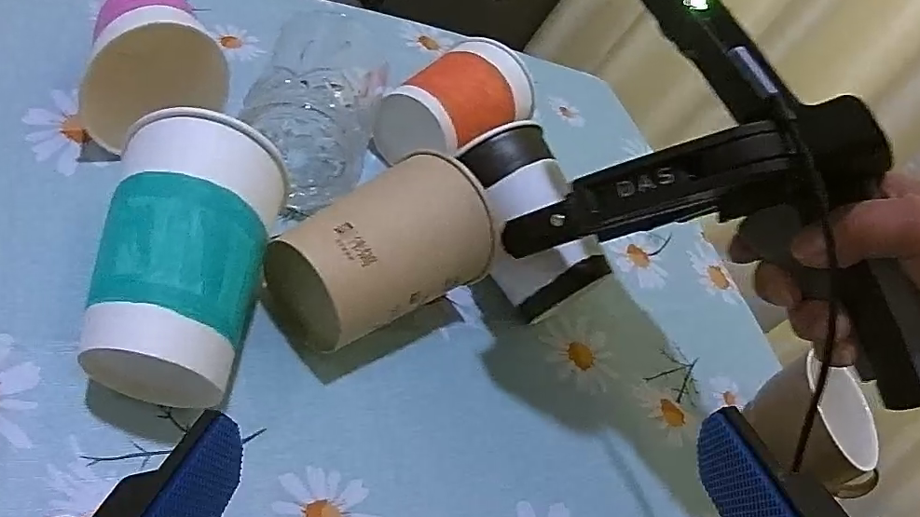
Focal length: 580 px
At what distance from the camera does the brown paper cup at (416, 232) appear? Use inches.
9.2
Check whether the width of the brown paper cup at (416, 232) is under 1 in. (Y/N)
N
Order the pink-rimmed cup at (157, 55) and the teal-banded cup at (199, 198) by distance to the camera: which is closest?
teal-banded cup
Looking at this picture, how long is the brown paper cup at (416, 232)? Use inches.
4.1
